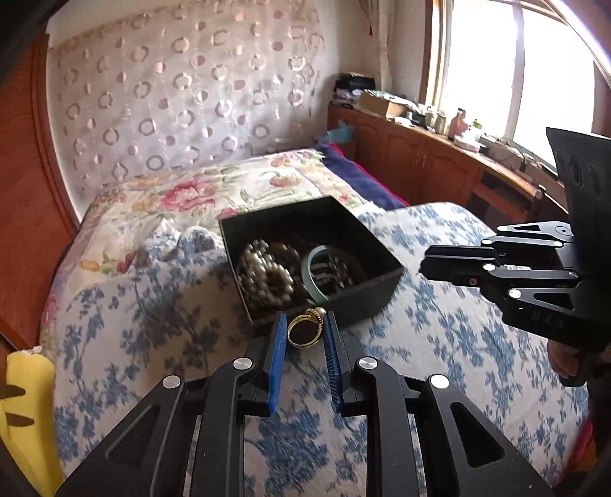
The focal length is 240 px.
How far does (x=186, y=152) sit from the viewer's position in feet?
5.215

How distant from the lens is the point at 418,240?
0.973 ft

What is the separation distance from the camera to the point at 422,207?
36.3cm

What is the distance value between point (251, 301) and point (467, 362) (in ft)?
0.700

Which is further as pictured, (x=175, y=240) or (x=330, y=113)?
(x=330, y=113)

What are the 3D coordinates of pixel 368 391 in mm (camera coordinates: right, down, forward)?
(21, 44, 68)

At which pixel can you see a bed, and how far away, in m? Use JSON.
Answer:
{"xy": [439, 325], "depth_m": 0.200}

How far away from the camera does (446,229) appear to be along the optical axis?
32.1cm

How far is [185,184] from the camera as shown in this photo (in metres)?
1.005

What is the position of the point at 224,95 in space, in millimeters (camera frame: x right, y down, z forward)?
(-634, -1292, 1429)

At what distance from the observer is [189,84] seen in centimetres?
123.3

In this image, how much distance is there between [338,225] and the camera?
250 mm

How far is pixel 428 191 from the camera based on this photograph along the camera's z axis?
1300 mm

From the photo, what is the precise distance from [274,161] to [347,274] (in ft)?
3.703

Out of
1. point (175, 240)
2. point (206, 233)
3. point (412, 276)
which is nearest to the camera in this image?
point (412, 276)

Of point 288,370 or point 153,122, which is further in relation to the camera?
point 153,122

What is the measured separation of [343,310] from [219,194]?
91.8cm

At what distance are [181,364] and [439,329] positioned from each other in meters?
0.239
